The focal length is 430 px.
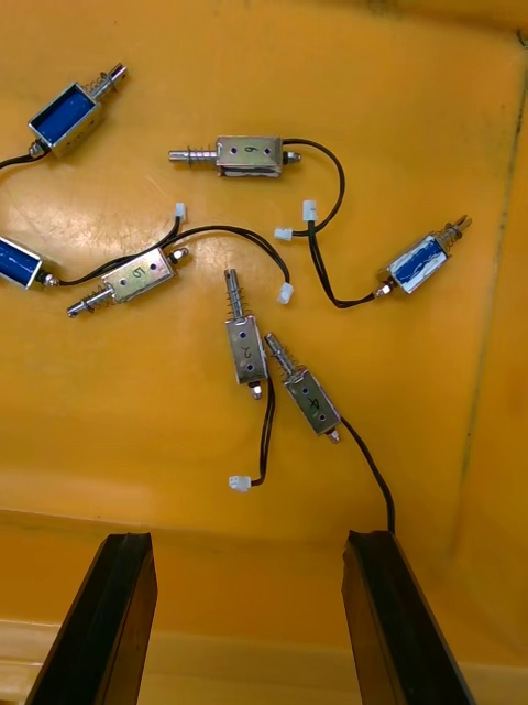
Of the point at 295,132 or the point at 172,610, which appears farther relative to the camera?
the point at 295,132

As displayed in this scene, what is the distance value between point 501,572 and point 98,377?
20.4cm

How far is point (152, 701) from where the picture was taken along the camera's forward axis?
0.501 feet

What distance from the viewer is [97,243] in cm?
20.7

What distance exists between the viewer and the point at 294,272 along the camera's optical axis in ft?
0.69

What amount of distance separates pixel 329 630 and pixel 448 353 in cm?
13.6

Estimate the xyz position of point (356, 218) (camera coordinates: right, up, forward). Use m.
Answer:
(0.051, 0.060, 0.211)

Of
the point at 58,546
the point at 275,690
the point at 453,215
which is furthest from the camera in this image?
the point at 453,215

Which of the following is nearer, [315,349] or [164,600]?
[164,600]

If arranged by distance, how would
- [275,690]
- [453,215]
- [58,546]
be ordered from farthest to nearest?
[453,215] > [58,546] > [275,690]

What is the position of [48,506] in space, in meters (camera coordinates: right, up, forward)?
(-0.101, -0.081, 0.212)

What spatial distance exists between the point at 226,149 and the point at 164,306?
7.8 centimetres

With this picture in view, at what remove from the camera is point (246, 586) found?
0.18m

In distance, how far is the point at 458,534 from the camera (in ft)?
0.72

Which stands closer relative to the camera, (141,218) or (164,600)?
(164,600)

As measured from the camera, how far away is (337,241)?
211 millimetres

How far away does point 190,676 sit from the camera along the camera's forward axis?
15.3cm

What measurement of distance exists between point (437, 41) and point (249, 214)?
0.13 m

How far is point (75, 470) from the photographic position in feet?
0.69

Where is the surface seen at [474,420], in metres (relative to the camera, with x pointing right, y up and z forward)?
(0.113, -0.040, 0.219)

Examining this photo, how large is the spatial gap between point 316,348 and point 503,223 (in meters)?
0.11

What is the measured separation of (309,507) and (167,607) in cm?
8.3

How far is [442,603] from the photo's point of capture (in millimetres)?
188
